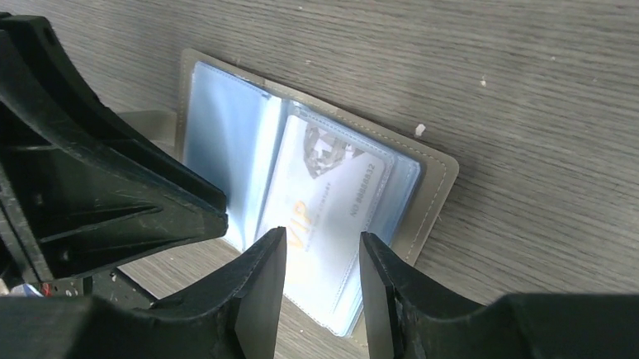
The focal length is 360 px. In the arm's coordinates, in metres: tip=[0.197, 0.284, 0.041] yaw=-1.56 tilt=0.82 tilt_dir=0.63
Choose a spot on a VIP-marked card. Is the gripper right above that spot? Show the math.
VIP-marked card: pixel (333, 169)
Where the gripper would land: (340, 228)
Offset right in the image ≈ -0.004 m
Offset up in the image ≈ 0.027 m
Image right, in the arm's axes = (cos(yaw), sin(yaw)) = (cos(-1.56), sin(-1.56)) = (0.011, -1.000)
Image up, in the arm's axes = (-sin(yaw), cos(yaw)) = (1.000, 0.011)
Move = offset right × image right + offset up × image up = -0.004 × (0.011, -1.000) + 0.027 × (1.000, 0.011) = (0.027, 0.004) m
Target = tip + move = (0.197, 0.284) + (0.027, 0.004) = (0.224, 0.288) m
Distance to move = √(0.027² + 0.004²) = 0.027 m
Lined up (within 0.02 m)? 0.027 ≥ 0.02, so no
